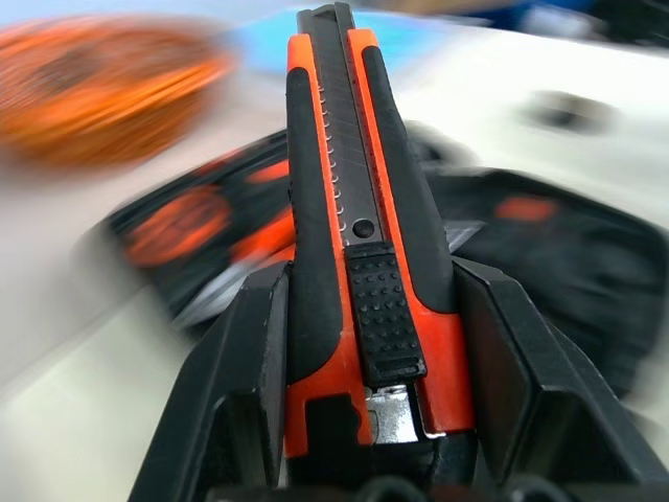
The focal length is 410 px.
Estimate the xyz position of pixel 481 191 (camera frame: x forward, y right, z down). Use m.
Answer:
(0.285, 0.103, -0.043)

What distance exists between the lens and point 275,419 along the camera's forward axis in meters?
0.066

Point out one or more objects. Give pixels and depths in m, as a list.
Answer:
- orange-and-black utility knife [361,241]: 0.096 m

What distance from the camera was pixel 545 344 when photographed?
6.3 cm

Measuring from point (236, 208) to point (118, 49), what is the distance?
29.5cm

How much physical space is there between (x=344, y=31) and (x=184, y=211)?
0.506ft

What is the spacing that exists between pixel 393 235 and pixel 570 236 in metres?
0.205

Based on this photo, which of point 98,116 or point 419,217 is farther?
point 98,116

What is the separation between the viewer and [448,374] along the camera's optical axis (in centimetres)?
7.7

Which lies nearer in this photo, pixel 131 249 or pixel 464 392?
pixel 464 392

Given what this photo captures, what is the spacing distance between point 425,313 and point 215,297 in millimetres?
146

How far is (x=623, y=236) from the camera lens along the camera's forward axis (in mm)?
249

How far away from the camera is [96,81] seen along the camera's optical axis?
403 mm

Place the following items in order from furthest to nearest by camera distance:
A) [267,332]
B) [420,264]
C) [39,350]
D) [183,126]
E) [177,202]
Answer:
[183,126], [177,202], [39,350], [420,264], [267,332]

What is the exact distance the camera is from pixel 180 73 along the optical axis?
1.008ft

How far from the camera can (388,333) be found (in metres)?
0.079

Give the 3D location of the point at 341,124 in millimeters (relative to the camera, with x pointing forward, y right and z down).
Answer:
(120, 2, -38)

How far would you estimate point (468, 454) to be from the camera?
0.235ft
